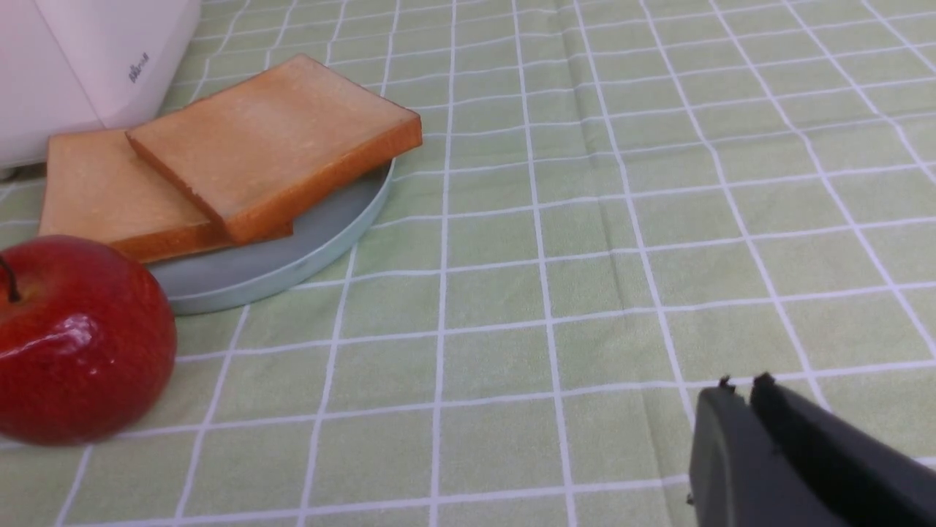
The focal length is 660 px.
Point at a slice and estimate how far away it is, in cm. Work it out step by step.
Location: (278, 140)
Edges: (180, 190), (384, 98)
Apparent span = √((384 − 180)² + (190 − 98)²) = 224 px
Actual span ≈ 11.7 cm
Distance = focal length × actual span ÷ apparent span = 660 × 11.7 ÷ 224 = 34.5 cm
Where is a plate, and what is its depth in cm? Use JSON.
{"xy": [216, 280], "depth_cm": 33.6}
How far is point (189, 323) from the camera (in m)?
0.32
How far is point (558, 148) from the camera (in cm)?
37.9
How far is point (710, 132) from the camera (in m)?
0.37
